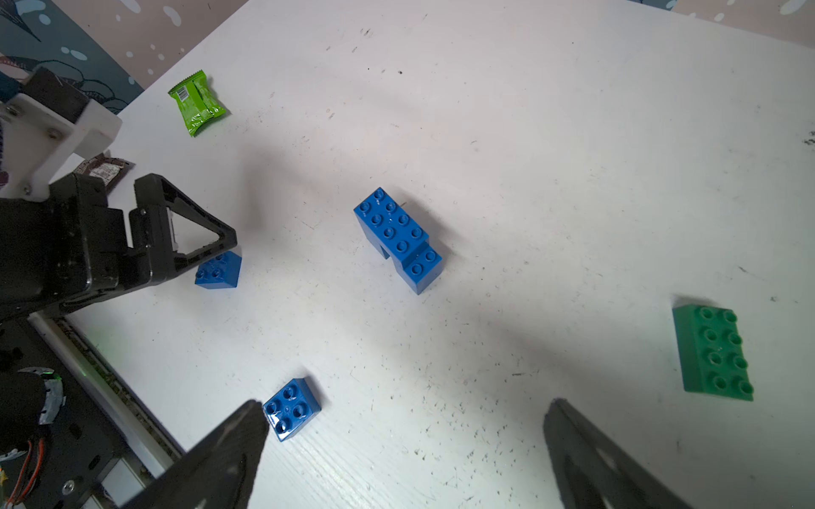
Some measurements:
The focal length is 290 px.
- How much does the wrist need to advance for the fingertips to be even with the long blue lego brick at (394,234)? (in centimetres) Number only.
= 15.5
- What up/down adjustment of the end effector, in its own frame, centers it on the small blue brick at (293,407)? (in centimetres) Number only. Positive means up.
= -12.2
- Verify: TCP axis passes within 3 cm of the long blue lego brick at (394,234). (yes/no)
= Yes
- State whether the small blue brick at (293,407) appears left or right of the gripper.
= left
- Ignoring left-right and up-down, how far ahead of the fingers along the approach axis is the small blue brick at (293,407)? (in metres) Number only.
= 0.092
